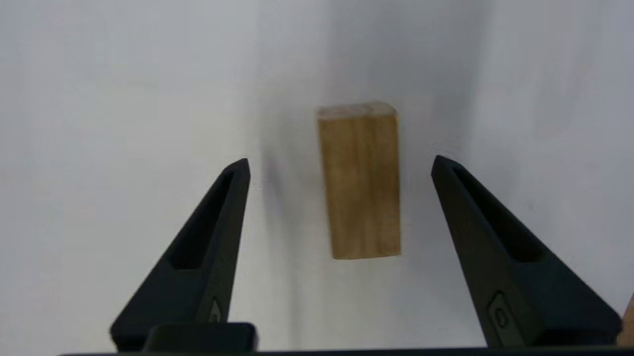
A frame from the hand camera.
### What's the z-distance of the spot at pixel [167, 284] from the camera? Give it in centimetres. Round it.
About 7 centimetres

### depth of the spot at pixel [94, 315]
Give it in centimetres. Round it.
About 19 centimetres

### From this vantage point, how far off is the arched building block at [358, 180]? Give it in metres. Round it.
About 0.11 metres

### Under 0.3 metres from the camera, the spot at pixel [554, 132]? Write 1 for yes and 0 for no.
1

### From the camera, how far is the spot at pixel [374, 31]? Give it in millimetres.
About 124 millimetres

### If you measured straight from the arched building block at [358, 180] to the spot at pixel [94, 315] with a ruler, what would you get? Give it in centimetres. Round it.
About 18 centimetres

